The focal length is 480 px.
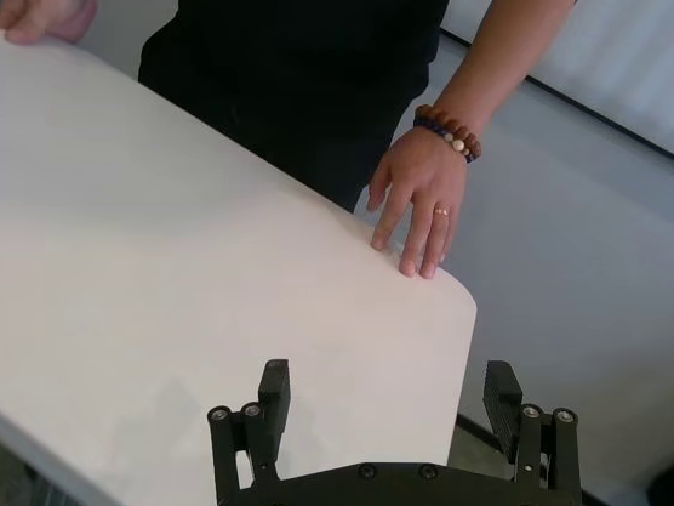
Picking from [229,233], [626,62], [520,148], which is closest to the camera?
[229,233]

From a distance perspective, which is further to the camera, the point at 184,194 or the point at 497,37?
the point at 497,37

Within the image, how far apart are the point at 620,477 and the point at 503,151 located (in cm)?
108.8

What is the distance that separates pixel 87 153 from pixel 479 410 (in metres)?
1.451

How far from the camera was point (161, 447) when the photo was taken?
21.7cm

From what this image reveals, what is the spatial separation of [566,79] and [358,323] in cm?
101.9

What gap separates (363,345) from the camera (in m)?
0.344

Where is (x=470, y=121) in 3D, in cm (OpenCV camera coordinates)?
(13.9, -13.6, 48.7)

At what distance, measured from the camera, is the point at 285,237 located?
0.425m

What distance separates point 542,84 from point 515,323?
2.195 feet

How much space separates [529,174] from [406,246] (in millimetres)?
890

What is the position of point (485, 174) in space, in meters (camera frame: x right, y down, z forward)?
(0.398, -0.211, 1.261)

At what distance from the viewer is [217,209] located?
41.3 centimetres

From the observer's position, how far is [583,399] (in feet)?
4.600

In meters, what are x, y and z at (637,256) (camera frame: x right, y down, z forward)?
(0.782, 0.010, 1.209)

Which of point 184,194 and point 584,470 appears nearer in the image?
point 184,194

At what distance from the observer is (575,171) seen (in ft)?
3.883

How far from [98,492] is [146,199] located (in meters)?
0.235

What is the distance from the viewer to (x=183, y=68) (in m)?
0.651

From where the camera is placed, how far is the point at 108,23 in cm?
148.6

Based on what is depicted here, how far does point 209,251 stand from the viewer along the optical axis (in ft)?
1.165

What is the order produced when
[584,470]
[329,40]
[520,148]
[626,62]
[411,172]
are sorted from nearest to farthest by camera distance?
[411,172], [329,40], [626,62], [520,148], [584,470]

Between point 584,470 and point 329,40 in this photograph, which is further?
point 584,470
